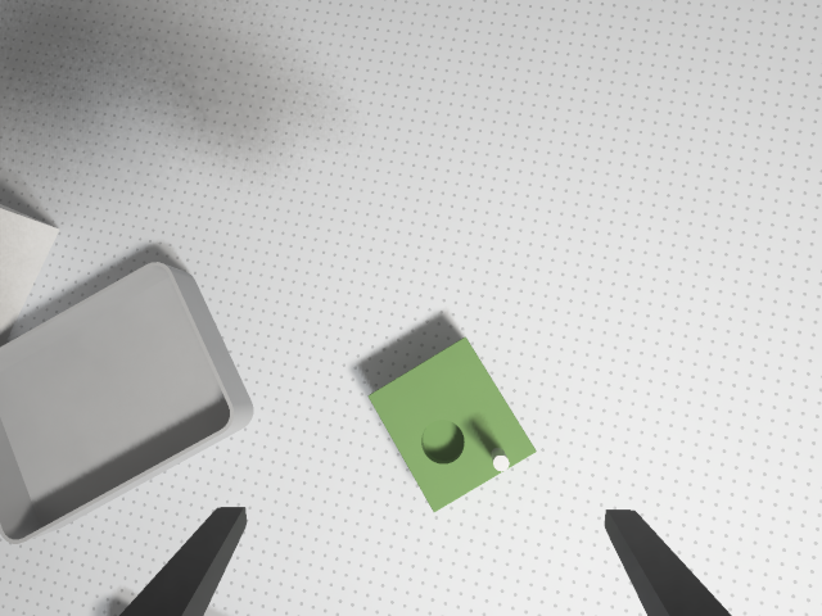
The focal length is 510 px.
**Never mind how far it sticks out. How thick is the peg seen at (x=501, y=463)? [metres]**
0.009 metres

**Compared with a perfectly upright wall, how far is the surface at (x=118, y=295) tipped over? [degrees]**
1 degree

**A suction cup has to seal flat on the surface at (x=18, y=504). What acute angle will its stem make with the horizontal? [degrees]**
0 degrees

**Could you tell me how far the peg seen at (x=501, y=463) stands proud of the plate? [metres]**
0.032 metres

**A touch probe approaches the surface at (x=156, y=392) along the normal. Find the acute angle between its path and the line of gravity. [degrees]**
0 degrees

